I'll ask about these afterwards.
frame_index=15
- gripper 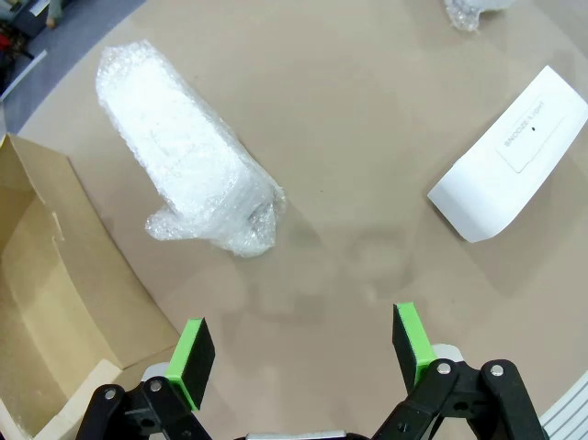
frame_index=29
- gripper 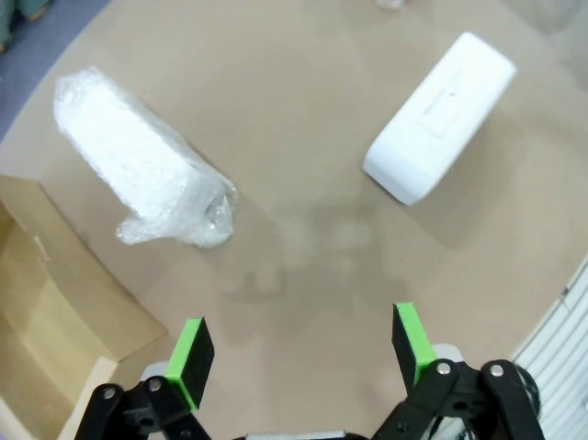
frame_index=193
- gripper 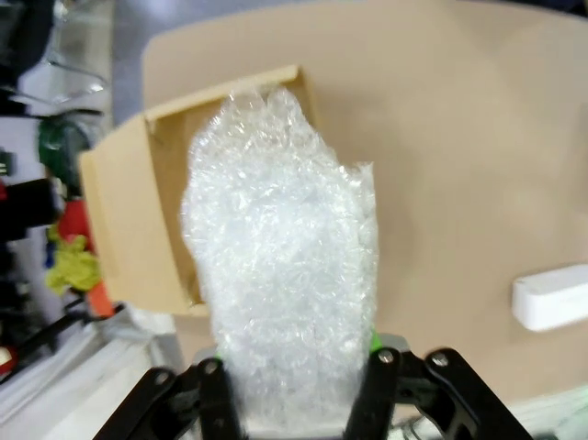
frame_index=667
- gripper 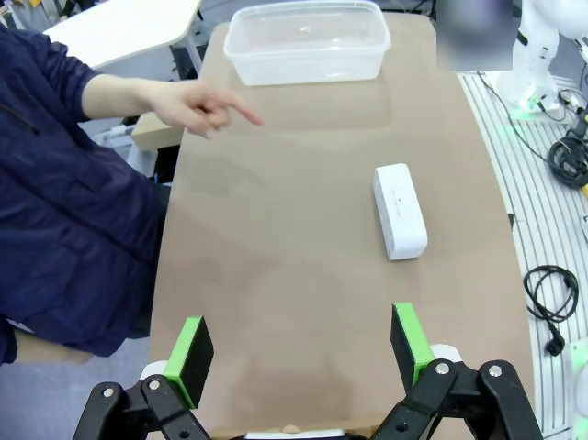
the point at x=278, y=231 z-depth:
20.8 inches
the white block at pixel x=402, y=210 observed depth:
17.5 inches
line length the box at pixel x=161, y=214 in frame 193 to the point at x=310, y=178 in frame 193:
12.0 inches
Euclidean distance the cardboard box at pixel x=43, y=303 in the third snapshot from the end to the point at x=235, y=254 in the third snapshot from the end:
9.8 inches
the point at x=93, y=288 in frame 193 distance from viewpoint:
52.2 inches
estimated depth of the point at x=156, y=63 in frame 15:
8.0 inches
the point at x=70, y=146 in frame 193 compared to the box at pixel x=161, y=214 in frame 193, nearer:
The box at pixel x=161, y=214 in frame 193
